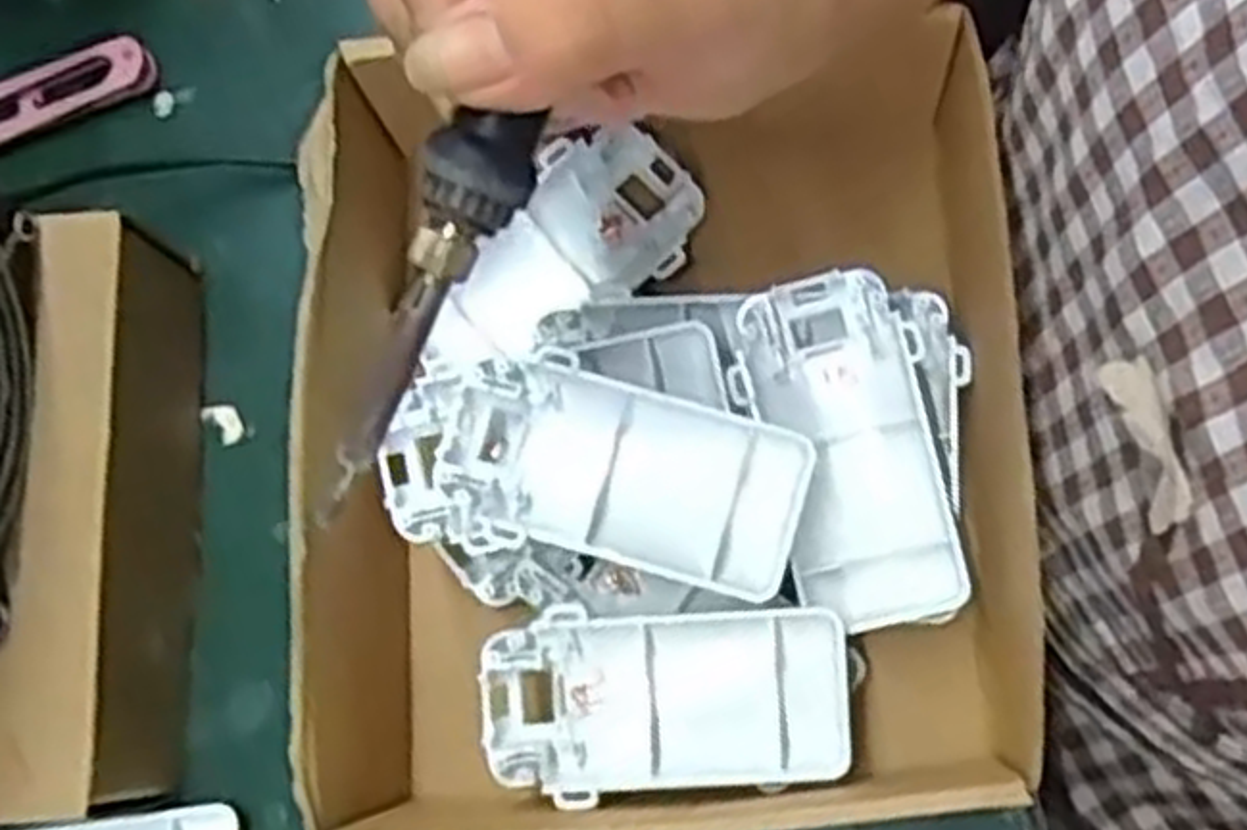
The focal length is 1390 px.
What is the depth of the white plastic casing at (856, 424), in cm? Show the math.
Edges: (800, 280), (903, 625)
Real size ≈ 9.9 cm
Size in the image = √((903 − 800)² + (625 − 280)²) = 360 px
Depth = focal length × real size ÷ size in the image = 1390 × 9.9 ÷ 360 = 38.2 cm
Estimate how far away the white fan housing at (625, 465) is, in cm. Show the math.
Edges: (445, 424), (799, 524)
Real size ≈ 9.7 cm
Size in the image = √((799 − 445)² + (524 − 424)²) = 368 px
Depth = focal length × real size ÷ size in the image = 1390 × 9.7 ÷ 368 = 36.6 cm
